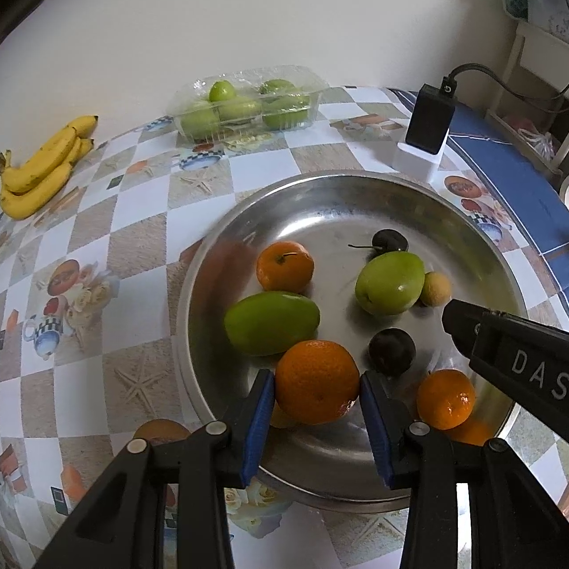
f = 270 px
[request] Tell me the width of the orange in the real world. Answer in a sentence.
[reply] The breadth of the orange is about 37 millimetres.
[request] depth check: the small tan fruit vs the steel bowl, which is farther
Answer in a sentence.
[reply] Between the small tan fruit and the steel bowl, the more distant from the lens is the steel bowl.
